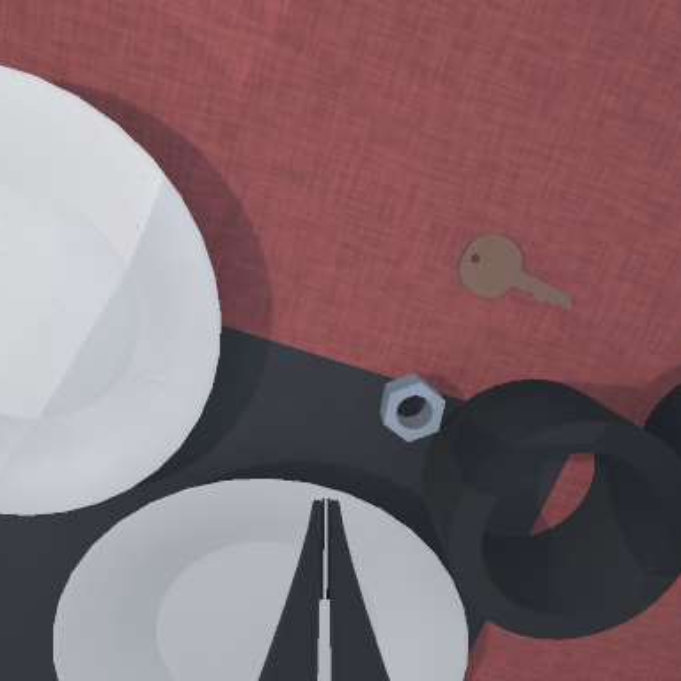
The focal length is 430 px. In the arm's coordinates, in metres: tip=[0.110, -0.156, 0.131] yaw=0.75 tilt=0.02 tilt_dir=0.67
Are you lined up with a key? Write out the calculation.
Key: pixel (502, 272)
Spot straight below the gripper: (324, 405)
Gap right in the image ≈ 0.078 m
Gap up in the image ≈ 0.065 m
Image right, in the arm's axes = (cos(yaw), sin(yaw)) = (cos(0.75), sin(0.75)) = (0.732, 0.682)
Image up, in the arm's axes = (-sin(yaw), cos(yaw)) = (-0.682, 0.732)
Move = gap right × image right + gap up × image up = 0.078 × (0.732, 0.682) + 0.065 × (-0.682, 0.732) = (0.013, 0.101) m
Goal = tip + move = (0.110, -0.156) + (0.013, 0.101) = (0.123, -0.055) m
Distance to move = √(0.013² + 0.101²) = 0.102 m
Lined up (within 0.02 m)? 0.102 ≥ 0.02, so no
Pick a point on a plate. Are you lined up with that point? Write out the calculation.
Plate: pixel (231, 586)
Spot straight below the gripper: (324, 405)
Gap right in the image ≈ -0.047 m
Gap up in the image ≈ -0.101 m
Image right, in the arm's axes = (cos(yaw), sin(yaw)) = (cos(0.75), sin(0.75)) = (0.732, 0.682)
Image up, in the arm's axes = (-sin(yaw), cos(yaw)) = (-0.682, 0.732)
Move = gap right × image right + gap up × image up = -0.047 × (0.732, 0.682) + (-0.101) × (-0.682, 0.732) = (0.034, -0.106) m
Goal = tip + move = (0.110, -0.156) + (0.034, -0.106) = (0.144, -0.262) m
Distance to move = √(0.034² + (-0.106)²) = 0.111 m
Lined up (within 0.02 m)? 0.111 ≥ 0.02, so no
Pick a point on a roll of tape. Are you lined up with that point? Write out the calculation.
Roll of tape: pixel (582, 550)
Spot straight below the gripper: (324, 405)
Gap right in the image ≈ 0.125 m
Gap up in the image ≈ -0.066 m
Image right, in the arm's axes = (cos(yaw), sin(yaw)) = (cos(0.75), sin(0.75)) = (0.732, 0.682)
Image up, in the arm's axes = (-sin(yaw), cos(yaw)) = (-0.682, 0.732)
Move = gap right × image right + gap up × image up = 0.125 × (0.732, 0.682) + (-0.066) × (-0.682, 0.732) = (0.137, 0.037) m
Goal = tip + move = (0.110, -0.156) + (0.137, 0.037) = (0.247, -0.119) m
Distance to move = √(0.137² + 0.037²) = 0.142 m
Lined up (within 0.02 m)? 0.142 ≥ 0.02, so no
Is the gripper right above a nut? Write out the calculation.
Nut: pixel (421, 419)
Spot straight below the gripper: (324, 405)
Gap right in the image ≈ 0.045 m
Gap up in the image ≈ -0.004 m
Image right, in the arm's axes = (cos(yaw), sin(yaw)) = (cos(0.75), sin(0.75)) = (0.732, 0.682)
Image up, in the arm's axes = (-sin(yaw), cos(yaw)) = (-0.682, 0.732)
Move = gap right × image right + gap up × image up = 0.045 × (0.732, 0.682) + (-0.004) × (-0.682, 0.732) = (0.036, 0.028) m
Goal = tip + move = (0.110, -0.156) + (0.036, 0.028) = (0.146, -0.128) m
Distance to move = √(0.036² + 0.028²) = 0.046 m
Lined up (within 0.02 m)? 0.046 ≥ 0.02, so no
